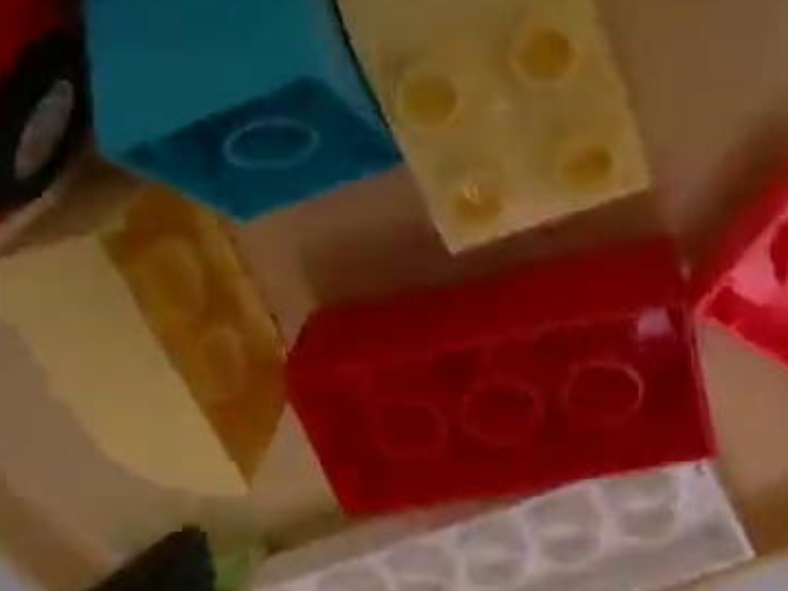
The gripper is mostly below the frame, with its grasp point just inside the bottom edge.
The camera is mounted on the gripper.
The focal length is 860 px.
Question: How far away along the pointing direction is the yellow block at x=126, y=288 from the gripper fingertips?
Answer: About 3.5 centimeters.

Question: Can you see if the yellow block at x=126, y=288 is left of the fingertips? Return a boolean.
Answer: True

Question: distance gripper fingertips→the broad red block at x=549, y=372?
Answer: It's 4.3 centimeters.

